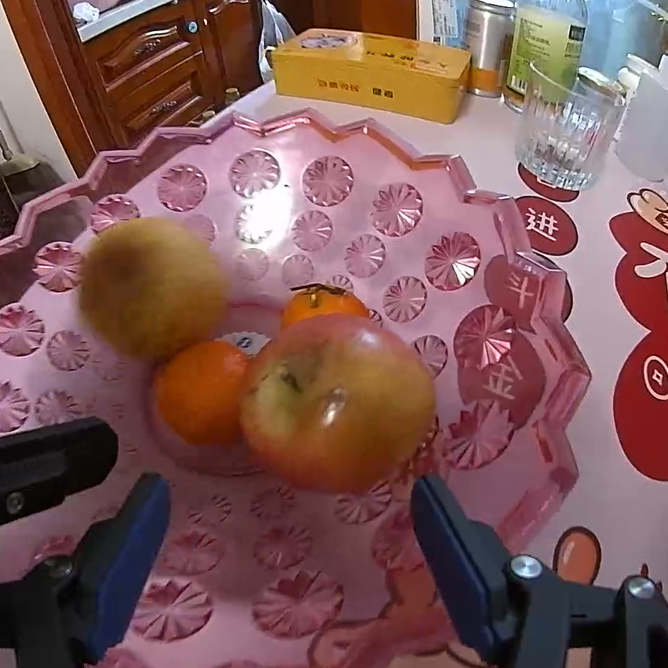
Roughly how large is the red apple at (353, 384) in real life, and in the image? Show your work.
Actual span ≈ 6.0 cm
Edges: (270, 469), (399, 339)
Span in pixels = sqrt((399 - 270)^2 + (469 - 339)^2) = 183 px
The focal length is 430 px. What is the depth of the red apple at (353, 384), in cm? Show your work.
Distance from the camera = focal length * actual span / span in pixels = 430 * 6.0 / 183 = 14.1 cm
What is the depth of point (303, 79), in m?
0.351
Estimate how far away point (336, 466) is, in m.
0.132
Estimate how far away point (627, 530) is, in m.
0.151
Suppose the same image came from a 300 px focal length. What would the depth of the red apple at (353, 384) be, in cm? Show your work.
Distance from the camera = focal length * actual span / span in pixels = 300 * 6.0 / 183 = 9.8 cm
